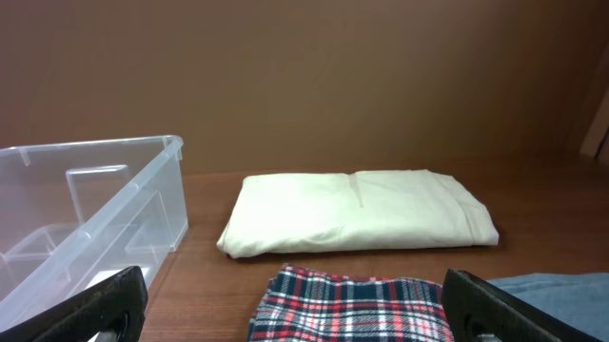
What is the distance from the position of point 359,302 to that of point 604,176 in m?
0.543

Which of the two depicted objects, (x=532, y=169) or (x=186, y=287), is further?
(x=532, y=169)

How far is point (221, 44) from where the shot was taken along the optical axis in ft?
1.706

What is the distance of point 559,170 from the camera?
1.814 feet

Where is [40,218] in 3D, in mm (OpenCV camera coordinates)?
(-400, 74, 468)

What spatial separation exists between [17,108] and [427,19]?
747mm

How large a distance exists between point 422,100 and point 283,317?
47.6cm

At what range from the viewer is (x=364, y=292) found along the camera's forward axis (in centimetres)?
28.2

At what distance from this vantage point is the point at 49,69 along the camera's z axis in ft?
1.744

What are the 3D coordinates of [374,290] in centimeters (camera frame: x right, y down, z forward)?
(6.7, 11.1, 28.2)

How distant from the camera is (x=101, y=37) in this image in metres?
0.512

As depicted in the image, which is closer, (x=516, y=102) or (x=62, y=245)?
(x=62, y=245)

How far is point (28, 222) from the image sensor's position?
45.4 cm

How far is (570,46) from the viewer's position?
54.5 centimetres

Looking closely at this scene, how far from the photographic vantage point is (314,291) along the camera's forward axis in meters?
0.288

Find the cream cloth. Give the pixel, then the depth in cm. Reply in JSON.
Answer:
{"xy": [357, 214], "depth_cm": 40.1}

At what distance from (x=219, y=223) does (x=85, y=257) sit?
232 mm

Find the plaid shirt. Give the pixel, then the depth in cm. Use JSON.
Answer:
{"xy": [352, 304], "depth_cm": 27.0}
